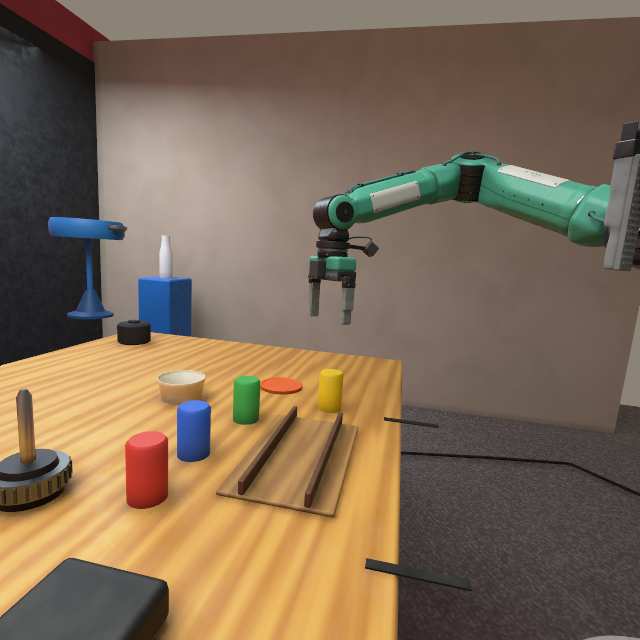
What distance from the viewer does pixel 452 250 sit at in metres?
2.77

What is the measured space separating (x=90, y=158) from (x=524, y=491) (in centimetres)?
374.4

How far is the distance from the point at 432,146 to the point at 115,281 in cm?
272.2

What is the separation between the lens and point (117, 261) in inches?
131.14

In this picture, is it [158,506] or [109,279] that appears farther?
[109,279]

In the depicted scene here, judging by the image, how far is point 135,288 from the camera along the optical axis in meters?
3.33

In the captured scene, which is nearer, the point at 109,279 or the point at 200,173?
the point at 200,173

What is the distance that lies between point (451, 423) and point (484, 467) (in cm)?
56.7

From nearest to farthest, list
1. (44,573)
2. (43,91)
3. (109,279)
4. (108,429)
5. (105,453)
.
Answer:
1. (44,573)
2. (105,453)
3. (108,429)
4. (43,91)
5. (109,279)

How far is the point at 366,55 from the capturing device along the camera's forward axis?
2.70 m

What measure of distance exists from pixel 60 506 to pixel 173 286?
236.0 centimetres

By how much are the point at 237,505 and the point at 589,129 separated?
3027 mm

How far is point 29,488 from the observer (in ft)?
1.72

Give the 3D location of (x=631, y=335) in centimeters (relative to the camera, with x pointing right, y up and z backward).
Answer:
(206.1, -10.3, -262.6)

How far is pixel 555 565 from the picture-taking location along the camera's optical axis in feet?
4.90

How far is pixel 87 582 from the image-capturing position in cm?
37.4

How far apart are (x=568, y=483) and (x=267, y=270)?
2.33m

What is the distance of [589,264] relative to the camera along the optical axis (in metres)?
2.61

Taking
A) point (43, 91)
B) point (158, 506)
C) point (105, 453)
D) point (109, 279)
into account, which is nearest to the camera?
point (158, 506)

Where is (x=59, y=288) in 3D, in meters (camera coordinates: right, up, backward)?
(-1.959, 0.237, -2.986)

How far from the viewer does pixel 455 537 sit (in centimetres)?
161.1

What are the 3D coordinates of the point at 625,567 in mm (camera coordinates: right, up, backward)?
(1159, -939, -1507)

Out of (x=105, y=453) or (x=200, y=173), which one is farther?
(x=200, y=173)
